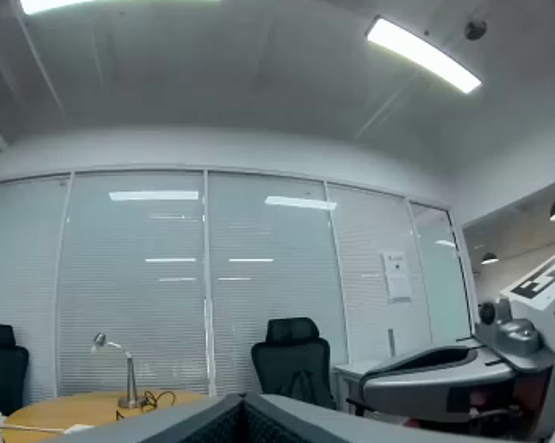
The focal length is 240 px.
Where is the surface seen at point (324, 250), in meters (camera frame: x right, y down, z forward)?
(0.403, 0.238, 2.016)

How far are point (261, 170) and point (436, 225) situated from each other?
2270 mm

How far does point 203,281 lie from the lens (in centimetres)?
155.8

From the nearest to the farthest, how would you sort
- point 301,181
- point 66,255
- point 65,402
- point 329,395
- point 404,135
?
point 65,402 < point 329,395 < point 66,255 < point 301,181 < point 404,135

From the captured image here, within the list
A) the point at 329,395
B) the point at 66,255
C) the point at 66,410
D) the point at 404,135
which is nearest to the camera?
the point at 66,410

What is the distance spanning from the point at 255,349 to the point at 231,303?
37.6 cm

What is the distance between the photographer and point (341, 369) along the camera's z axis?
1485 millimetres

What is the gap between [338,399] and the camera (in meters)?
1.426

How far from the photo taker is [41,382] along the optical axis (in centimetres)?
86.6

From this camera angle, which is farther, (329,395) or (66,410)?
(329,395)

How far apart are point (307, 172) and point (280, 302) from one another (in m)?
1.289

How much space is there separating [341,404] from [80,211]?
2.463 m

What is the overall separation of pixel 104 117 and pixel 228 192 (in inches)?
56.47

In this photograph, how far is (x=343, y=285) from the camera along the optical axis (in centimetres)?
193.7

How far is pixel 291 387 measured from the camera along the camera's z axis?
112.7 centimetres

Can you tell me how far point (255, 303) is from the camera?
5.289 ft

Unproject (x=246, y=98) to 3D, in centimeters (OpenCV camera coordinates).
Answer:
(-30.1, -132.7, 249.0)

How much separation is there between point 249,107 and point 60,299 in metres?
2.427

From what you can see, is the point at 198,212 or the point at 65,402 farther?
the point at 198,212

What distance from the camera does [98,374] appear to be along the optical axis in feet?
3.422

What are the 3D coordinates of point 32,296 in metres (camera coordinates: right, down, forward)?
(-1.722, 0.427, 1.086)

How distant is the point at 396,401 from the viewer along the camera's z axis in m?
0.123

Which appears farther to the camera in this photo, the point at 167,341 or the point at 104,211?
the point at 104,211
